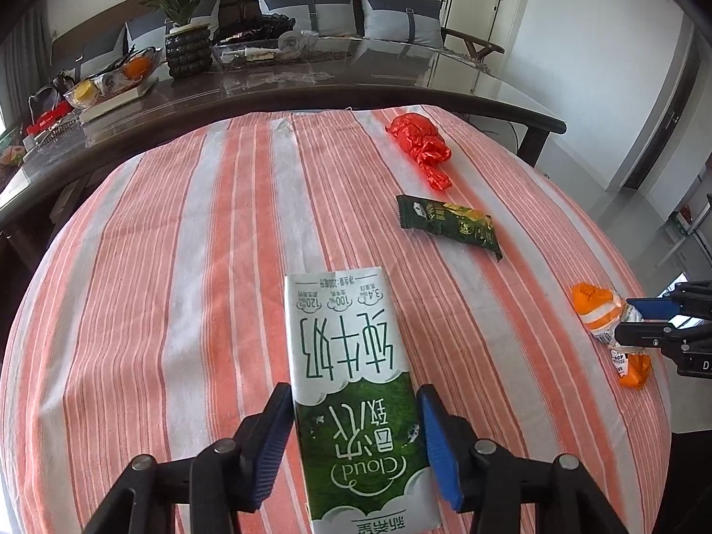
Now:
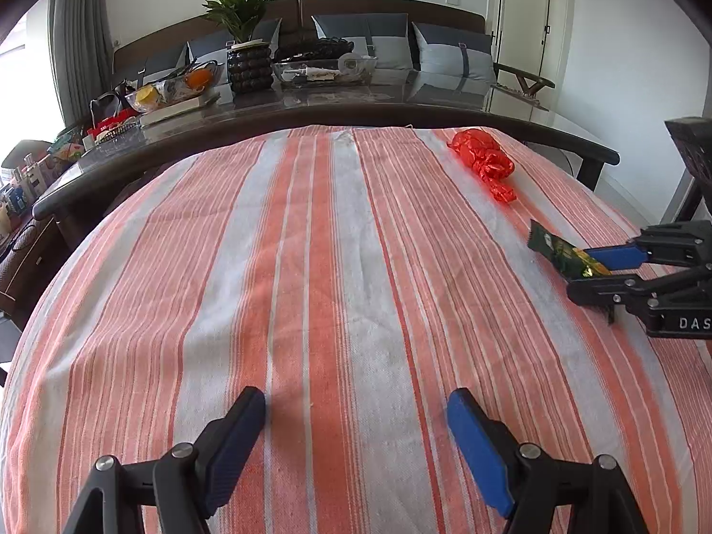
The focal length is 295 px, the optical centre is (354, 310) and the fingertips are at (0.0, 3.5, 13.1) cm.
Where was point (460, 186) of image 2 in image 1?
[397, 174]
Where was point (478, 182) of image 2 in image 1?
[415, 169]
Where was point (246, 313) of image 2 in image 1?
[210, 328]
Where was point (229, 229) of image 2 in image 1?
[181, 240]
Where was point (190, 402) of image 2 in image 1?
[177, 414]
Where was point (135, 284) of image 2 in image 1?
[103, 307]
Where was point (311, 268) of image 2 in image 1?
[261, 277]
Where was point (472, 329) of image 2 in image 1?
[406, 324]
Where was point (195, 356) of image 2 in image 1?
[174, 373]
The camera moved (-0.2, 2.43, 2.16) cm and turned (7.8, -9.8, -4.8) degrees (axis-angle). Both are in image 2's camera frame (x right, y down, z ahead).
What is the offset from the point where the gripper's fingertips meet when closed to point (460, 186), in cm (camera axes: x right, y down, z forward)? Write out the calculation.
In image 1: (397, 174)
Lens distortion: too large to triangulate
Depth ~ 23.2 cm
Right of the camera ~ 9.4 cm
Down from the camera ~ -11.0 cm
Offset = (right, down, depth) - fingertips = (9.4, -11.0, 23.2) - (0.0, 3.5, 13.1) = (9.4, -14.5, 10.1) cm
If I closed now, would that point be between the fingertips? no
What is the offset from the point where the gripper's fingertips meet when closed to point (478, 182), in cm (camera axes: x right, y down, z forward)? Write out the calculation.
In image 1: (415, 169)
Lens distortion: too large to triangulate
Depth ~ 24.0 cm
Right of the camera ~ 11.7 cm
Down from the camera ~ -12.0 cm
Offset = (right, down, depth) - fingertips = (11.7, -12.0, 24.0) - (0.0, 3.5, 13.1) = (11.7, -15.5, 10.9) cm
If I closed now, would that point be between the fingertips? no
